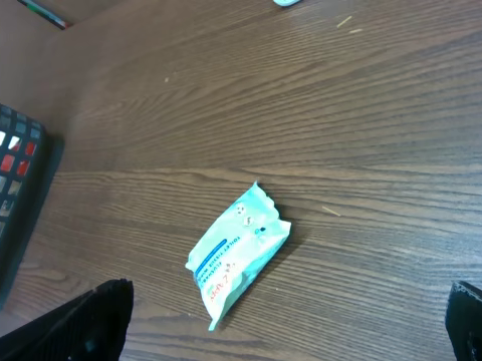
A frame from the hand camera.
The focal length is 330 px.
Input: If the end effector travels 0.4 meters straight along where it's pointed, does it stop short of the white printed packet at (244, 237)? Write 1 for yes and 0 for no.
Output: 0
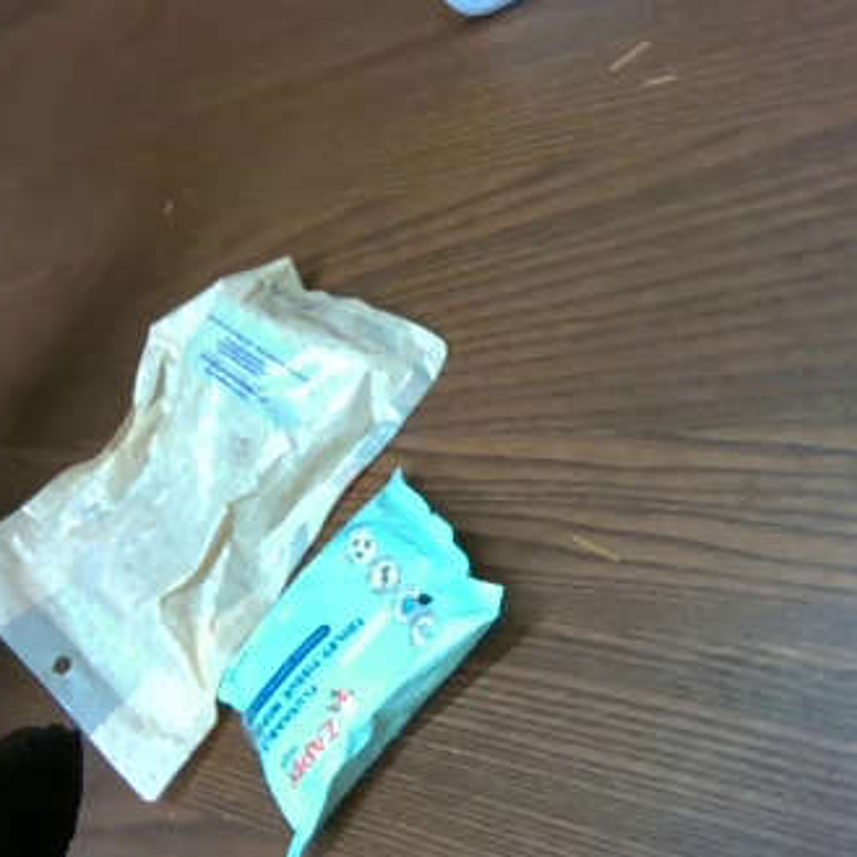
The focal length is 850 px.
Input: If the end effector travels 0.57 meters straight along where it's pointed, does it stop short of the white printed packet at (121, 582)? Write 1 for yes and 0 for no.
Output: 0
